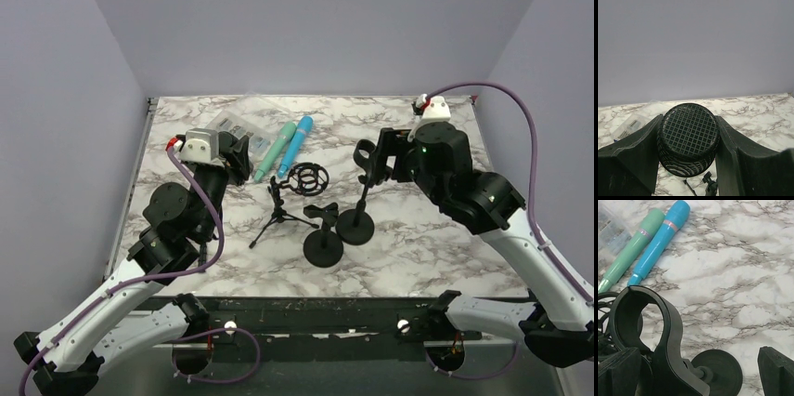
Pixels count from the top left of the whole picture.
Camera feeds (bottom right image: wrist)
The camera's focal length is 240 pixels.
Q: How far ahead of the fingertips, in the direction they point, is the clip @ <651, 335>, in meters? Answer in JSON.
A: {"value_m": 0.226}
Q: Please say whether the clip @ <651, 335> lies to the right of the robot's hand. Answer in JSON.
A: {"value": false}
